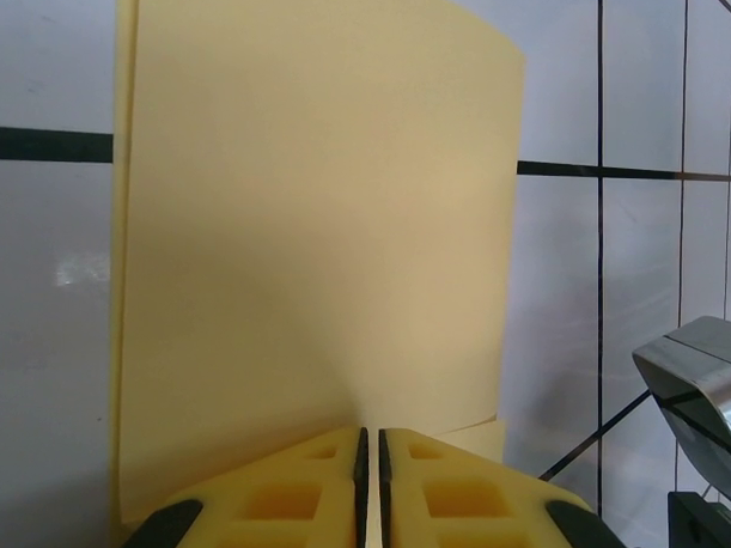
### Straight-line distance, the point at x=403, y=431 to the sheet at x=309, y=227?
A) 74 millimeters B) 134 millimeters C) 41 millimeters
C

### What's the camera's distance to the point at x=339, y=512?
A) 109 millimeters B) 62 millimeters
B

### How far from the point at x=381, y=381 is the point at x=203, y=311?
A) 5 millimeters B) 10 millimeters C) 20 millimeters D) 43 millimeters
D

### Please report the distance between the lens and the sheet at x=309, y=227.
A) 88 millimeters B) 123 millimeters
A

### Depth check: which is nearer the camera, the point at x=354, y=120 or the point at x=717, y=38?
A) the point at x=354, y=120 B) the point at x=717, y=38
A

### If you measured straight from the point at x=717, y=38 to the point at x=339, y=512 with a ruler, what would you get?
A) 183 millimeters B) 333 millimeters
B

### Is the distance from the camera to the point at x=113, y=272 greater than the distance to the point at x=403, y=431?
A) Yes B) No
B

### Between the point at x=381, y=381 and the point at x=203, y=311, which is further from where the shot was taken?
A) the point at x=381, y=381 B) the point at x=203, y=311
A

